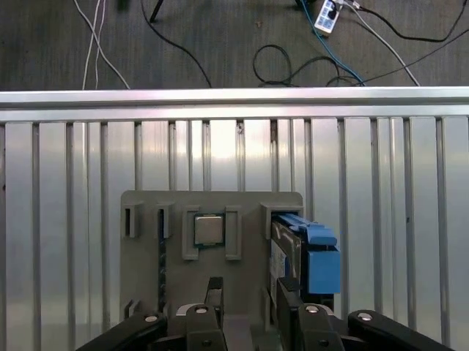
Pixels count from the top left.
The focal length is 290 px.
[request] If someone accidentally deleted half the image and the part of the grey holder at [142, 281] vanished, which half went, left or right?
[reply] left
[request] Would the grey holder at [142, 281] mostly fit inside a crop of the image's right half?
[reply] no
